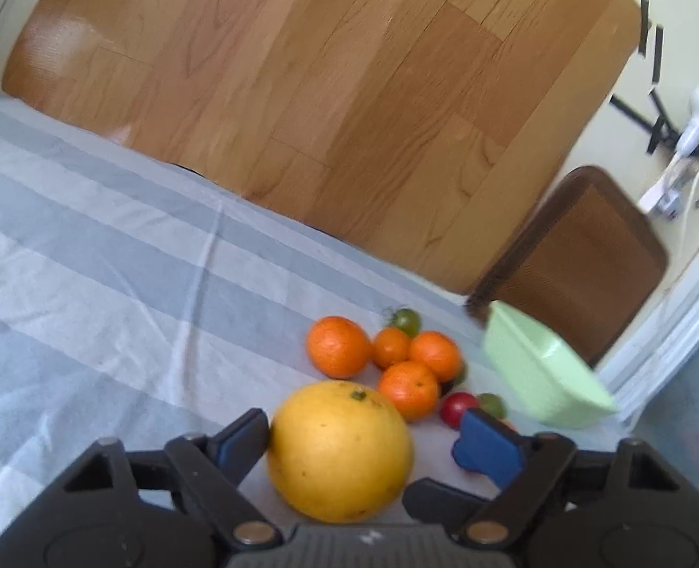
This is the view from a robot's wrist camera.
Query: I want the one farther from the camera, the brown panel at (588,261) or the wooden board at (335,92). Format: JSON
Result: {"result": "brown panel"}
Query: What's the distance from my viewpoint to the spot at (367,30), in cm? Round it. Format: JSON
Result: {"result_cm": 39}
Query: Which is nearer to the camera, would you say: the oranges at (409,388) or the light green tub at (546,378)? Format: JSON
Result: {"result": "oranges"}
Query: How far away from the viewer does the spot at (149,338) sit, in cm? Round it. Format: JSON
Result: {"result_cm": 18}
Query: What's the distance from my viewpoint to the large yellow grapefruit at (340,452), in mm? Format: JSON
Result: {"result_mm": 127}
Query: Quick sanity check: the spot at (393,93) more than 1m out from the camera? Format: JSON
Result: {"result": false}
